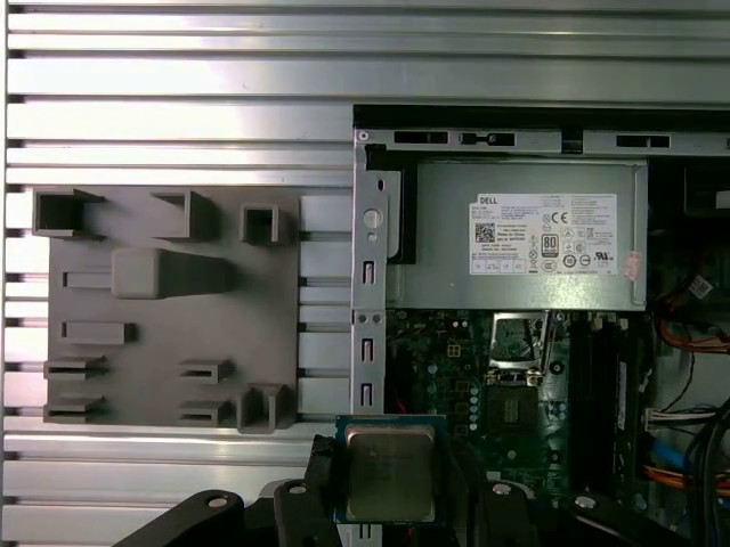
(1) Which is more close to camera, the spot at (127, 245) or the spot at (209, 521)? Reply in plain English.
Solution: That would be the spot at (209, 521).
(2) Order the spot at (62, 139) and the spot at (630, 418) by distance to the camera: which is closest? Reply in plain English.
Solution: That's the spot at (630, 418).
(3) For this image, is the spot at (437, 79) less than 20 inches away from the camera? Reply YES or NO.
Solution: YES.
